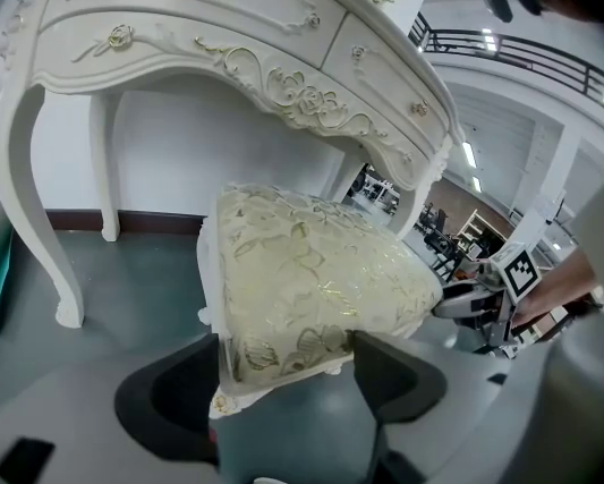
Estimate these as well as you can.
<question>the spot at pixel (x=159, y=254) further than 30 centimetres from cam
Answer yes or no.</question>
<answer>Yes</answer>
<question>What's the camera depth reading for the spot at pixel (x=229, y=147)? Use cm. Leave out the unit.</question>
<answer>53.8</answer>
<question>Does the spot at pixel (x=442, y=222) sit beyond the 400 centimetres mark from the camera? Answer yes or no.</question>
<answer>No</answer>
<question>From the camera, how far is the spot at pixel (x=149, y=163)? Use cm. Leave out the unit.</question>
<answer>43.3</answer>
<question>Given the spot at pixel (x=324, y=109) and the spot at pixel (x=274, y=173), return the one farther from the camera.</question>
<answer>spot at pixel (x=274, y=173)</answer>
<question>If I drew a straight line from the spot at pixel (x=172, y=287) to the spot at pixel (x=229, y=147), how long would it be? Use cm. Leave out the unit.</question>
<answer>52.4</answer>
